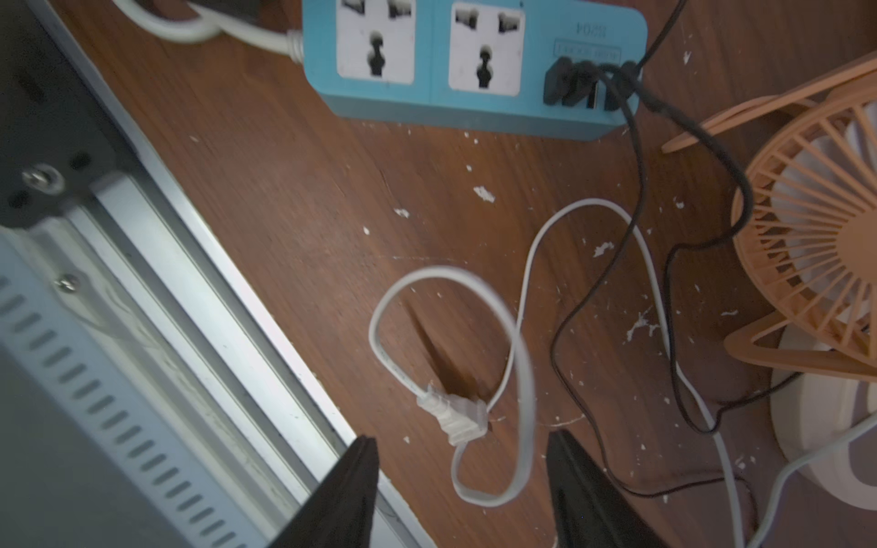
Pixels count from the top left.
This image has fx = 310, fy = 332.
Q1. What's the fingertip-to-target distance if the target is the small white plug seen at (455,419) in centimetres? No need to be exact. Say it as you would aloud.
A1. Ten centimetres.

